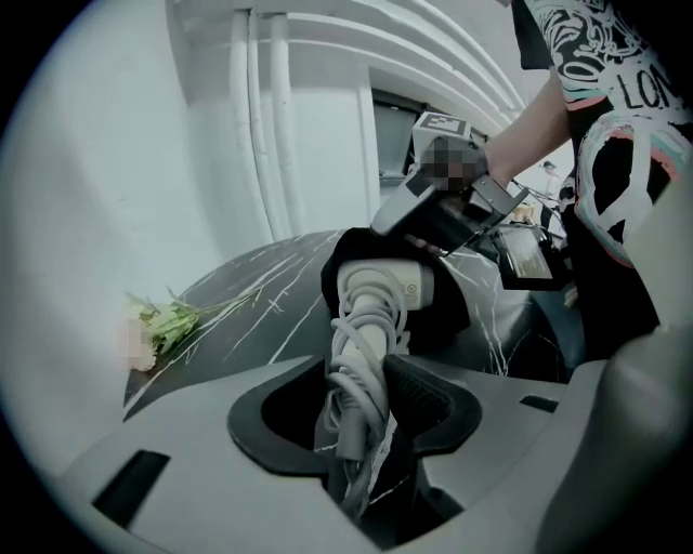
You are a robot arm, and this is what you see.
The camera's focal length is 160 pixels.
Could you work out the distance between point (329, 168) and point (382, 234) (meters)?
0.95 meters
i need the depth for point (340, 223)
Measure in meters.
1.06 meters
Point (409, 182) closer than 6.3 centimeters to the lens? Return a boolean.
false
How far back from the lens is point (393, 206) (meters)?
0.15 meters
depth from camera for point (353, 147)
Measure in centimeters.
89 centimeters
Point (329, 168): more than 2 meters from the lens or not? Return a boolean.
false
